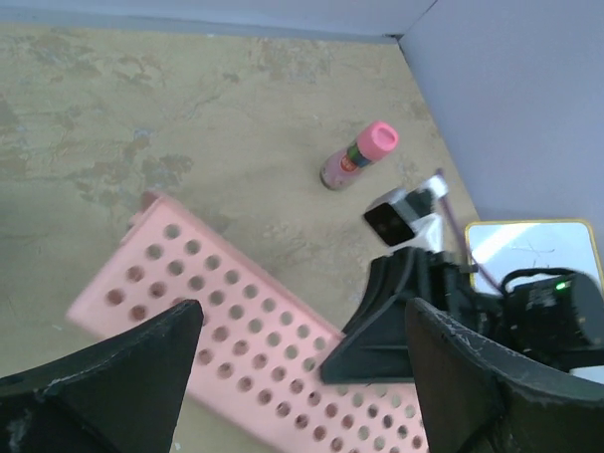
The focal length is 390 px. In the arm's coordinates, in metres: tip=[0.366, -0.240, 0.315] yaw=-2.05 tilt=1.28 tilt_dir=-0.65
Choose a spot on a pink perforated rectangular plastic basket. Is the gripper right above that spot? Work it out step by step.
Pink perforated rectangular plastic basket: pixel (269, 348)
Spot straight below the gripper: (224, 341)
Gap right in the image ≈ 0.028 m
Gap up in the image ≈ -0.002 m
Image right, in the arm's axes = (cos(yaw), sin(yaw)) = (cos(-2.05), sin(-2.05)) = (-0.461, -0.887)
Image up, in the arm's axes = (-sin(yaw), cos(yaw)) = (0.887, -0.461)
Move = gap right × image right + gap up × image up = 0.028 × (-0.461, -0.887) + (-0.002) × (0.887, -0.461) = (-0.015, -0.024) m
Target = tip + move = (0.366, -0.240) + (-0.015, -0.024) = (0.351, -0.264) m
Length of the move = √((-0.015)² + (-0.024)²) = 0.028 m
Lined up (within 0.02 m)? 0.028 ≥ 0.02, so no
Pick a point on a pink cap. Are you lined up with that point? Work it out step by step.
Pink cap: pixel (378, 139)
Spot straight below the gripper: (224, 341)
Gap right in the image ≈ 0.186 m
Gap up in the image ≈ 0.265 m
Image right, in the arm's axes = (cos(yaw), sin(yaw)) = (cos(-2.05), sin(-2.05)) = (-0.461, -0.887)
Image up, in the arm's axes = (-sin(yaw), cos(yaw)) = (0.887, -0.461)
Move = gap right × image right + gap up × image up = 0.186 × (-0.461, -0.887) + 0.265 × (0.887, -0.461) = (0.149, -0.287) m
Target = tip + move = (0.366, -0.240) + (0.149, -0.287) = (0.515, -0.527) m
Length of the move = √(0.149² + (-0.287)²) = 0.323 m
Lined up (within 0.02 m)? 0.323 ≥ 0.02, so no
